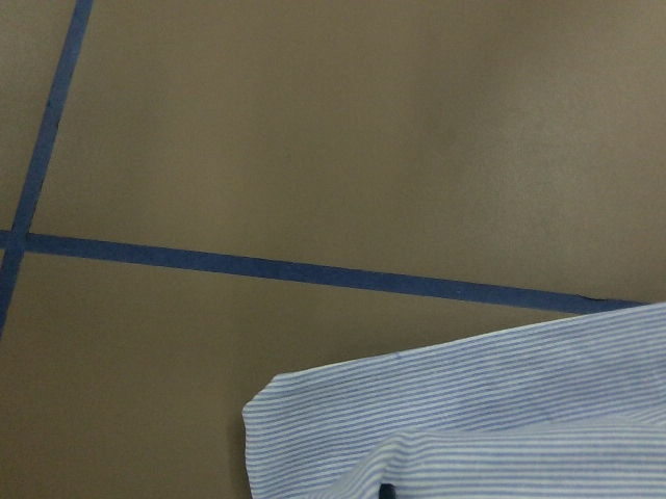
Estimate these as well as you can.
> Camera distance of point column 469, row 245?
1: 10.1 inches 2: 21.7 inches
1
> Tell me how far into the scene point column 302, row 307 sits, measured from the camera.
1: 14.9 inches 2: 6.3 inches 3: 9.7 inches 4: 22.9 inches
3
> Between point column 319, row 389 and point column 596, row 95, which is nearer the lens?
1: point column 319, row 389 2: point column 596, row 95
1
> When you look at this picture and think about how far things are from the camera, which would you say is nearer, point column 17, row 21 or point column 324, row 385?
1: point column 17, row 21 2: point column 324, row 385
2
